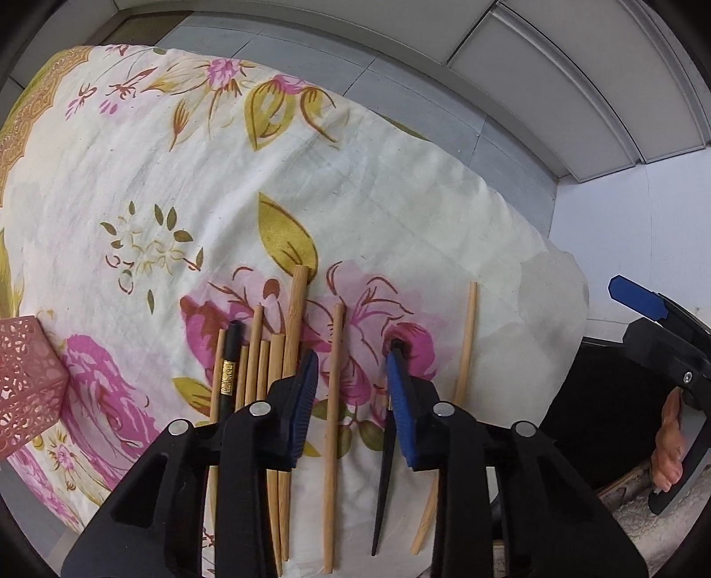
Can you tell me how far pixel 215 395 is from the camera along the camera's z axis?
13.1cm

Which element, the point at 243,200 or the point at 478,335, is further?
the point at 478,335

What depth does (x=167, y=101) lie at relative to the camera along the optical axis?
0.120 m

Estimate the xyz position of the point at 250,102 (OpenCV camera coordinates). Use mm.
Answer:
(-65, -116, 130)

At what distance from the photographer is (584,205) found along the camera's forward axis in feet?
1.498

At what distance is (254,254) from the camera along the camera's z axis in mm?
136

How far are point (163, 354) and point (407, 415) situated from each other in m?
0.138

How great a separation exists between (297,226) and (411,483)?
0.603ft

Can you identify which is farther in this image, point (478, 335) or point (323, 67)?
point (323, 67)

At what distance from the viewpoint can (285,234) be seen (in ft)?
0.455

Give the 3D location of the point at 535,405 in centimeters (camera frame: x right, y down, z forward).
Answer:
(14.2, 9.1, 17.0)

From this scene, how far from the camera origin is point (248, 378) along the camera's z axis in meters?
0.135

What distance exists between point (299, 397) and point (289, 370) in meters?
0.052

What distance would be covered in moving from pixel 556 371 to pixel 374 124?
22.8 cm

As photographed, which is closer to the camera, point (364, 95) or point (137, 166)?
point (137, 166)

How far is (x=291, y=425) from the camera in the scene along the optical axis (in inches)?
2.91

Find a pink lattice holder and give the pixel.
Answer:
(27, 378)

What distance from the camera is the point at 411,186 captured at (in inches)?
5.85

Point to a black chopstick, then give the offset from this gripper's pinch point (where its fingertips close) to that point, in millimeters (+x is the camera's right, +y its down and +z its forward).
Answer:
(384,471), offset (19, 83, 19)

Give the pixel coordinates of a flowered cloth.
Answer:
(177, 177)
